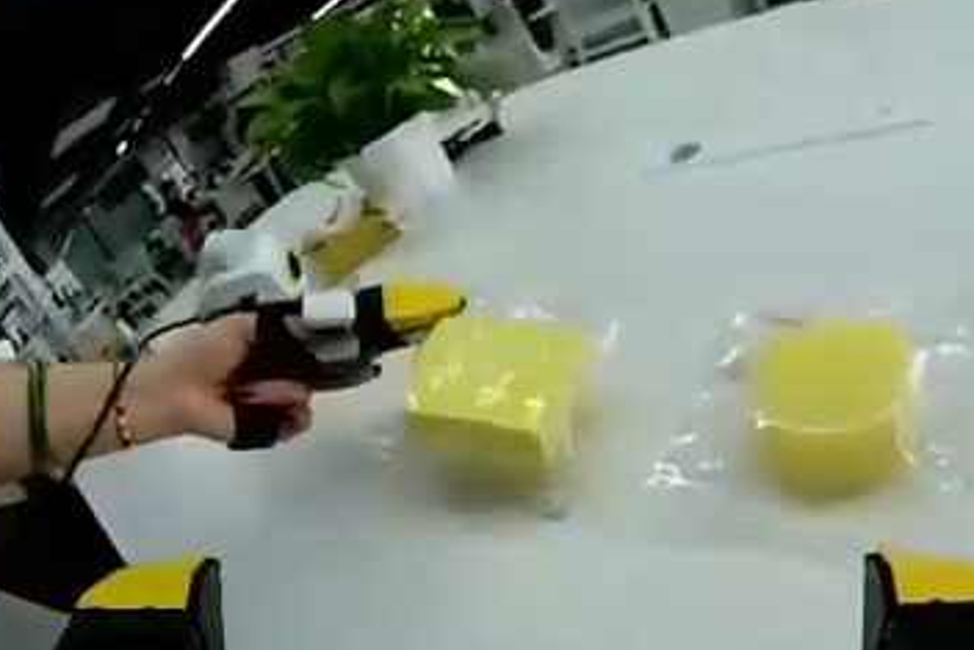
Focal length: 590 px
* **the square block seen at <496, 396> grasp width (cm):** 9
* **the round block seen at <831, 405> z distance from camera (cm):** 22
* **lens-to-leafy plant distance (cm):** 74
